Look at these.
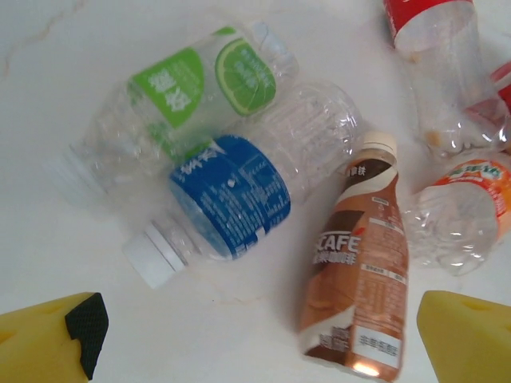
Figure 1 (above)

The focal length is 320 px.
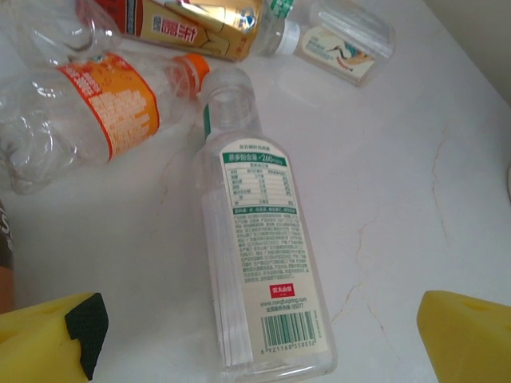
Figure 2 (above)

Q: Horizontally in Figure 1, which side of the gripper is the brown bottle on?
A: right
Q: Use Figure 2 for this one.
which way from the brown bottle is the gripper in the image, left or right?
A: right
